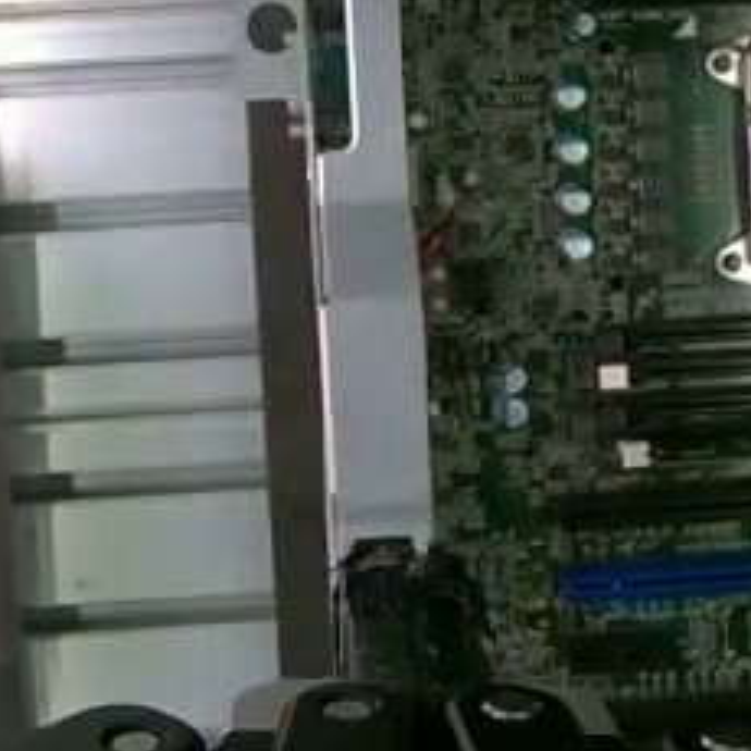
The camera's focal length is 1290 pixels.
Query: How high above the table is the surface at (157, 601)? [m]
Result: 0.000 metres
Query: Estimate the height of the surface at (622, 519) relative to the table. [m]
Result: 0.021 metres
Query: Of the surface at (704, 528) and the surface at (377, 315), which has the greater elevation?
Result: the surface at (377, 315)
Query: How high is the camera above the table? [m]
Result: 0.377 metres
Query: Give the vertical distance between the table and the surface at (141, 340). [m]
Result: 0.000 metres
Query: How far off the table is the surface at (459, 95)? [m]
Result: 0.017 metres
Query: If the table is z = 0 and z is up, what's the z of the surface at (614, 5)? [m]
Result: 0.019 metres
